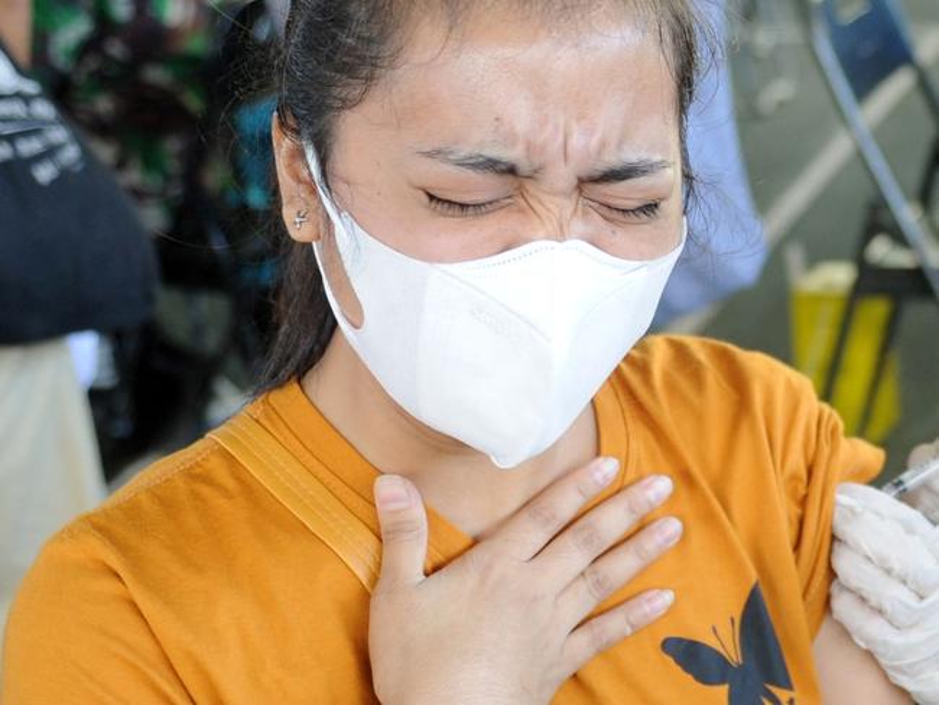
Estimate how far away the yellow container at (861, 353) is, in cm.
358.0
